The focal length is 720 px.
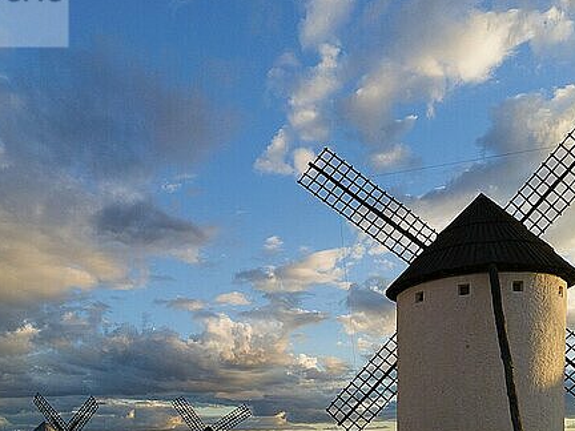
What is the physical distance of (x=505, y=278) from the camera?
61.4ft

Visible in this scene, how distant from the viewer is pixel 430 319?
19.4 meters

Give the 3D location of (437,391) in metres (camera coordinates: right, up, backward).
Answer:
(3.93, -4.63, -18.84)

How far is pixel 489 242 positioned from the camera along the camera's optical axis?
63.3ft

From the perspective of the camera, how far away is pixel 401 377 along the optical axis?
20.4 m

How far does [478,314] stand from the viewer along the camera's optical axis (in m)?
18.6

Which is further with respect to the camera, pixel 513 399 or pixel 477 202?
pixel 477 202

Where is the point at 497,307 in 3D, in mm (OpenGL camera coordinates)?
(5113, -2265, -17656)

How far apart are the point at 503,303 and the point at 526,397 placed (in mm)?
2415

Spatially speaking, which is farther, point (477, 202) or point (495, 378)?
point (477, 202)

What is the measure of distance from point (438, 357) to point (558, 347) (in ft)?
10.5

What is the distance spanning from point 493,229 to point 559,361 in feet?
12.8

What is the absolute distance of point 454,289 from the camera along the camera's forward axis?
1901 cm

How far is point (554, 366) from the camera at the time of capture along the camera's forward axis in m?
19.0

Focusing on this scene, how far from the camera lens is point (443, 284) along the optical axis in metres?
19.2

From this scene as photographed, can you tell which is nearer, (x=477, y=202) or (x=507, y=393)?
(x=507, y=393)

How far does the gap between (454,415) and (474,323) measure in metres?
2.41

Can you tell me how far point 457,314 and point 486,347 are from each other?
3.66 feet

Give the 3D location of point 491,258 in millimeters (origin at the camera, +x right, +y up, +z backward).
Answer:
(5221, -1116, -18558)

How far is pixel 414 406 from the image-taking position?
64.3ft

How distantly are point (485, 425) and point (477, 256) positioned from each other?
428 centimetres
